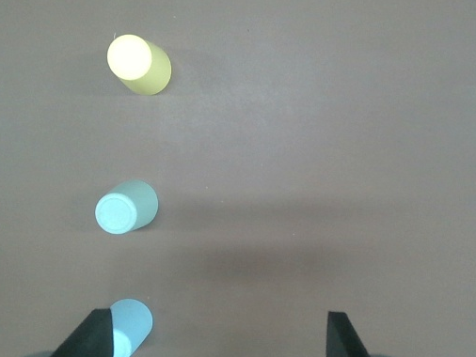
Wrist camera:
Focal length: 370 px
The yellow cup lies roughly 39.1 cm from the fingertips.
